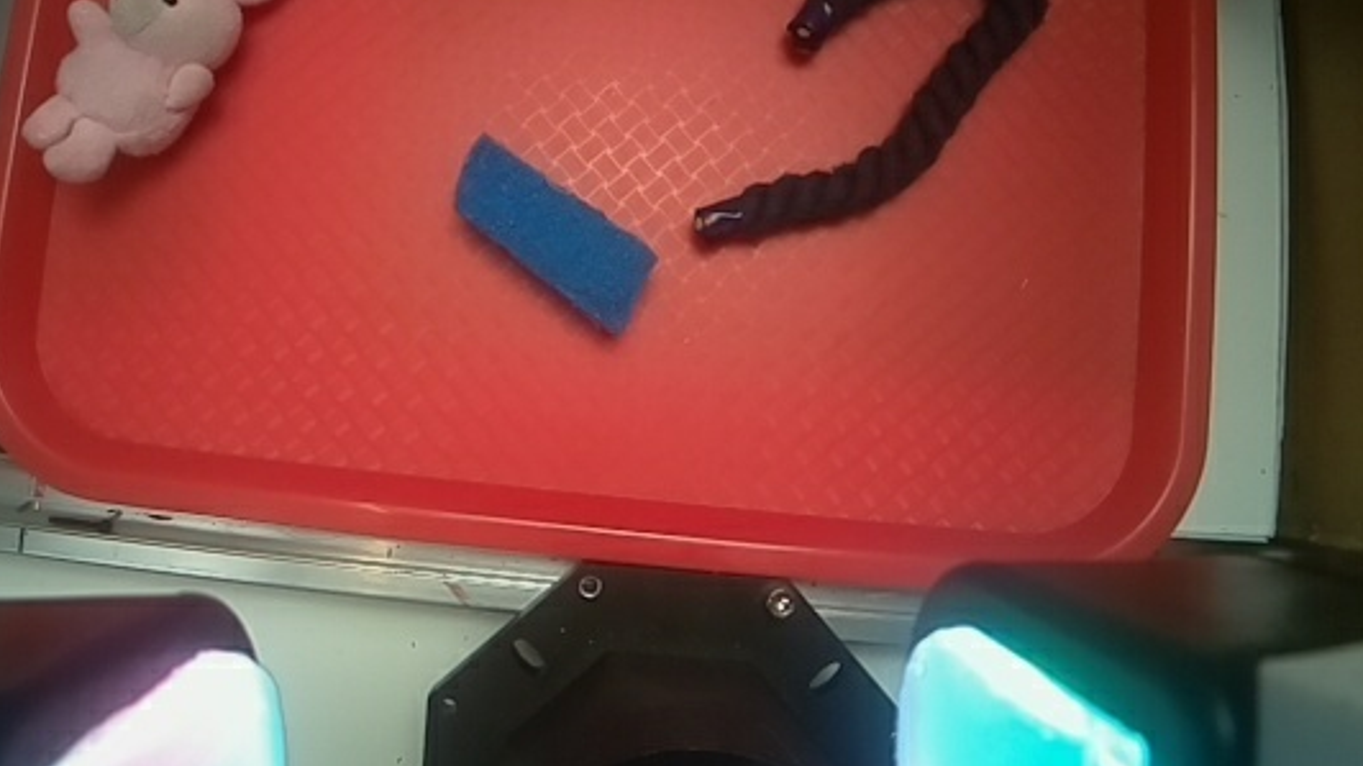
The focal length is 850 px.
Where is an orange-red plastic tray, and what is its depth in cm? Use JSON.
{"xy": [605, 475], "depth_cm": 28.8}
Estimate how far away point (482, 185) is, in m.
0.280
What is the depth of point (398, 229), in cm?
29.3
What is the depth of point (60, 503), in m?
0.295
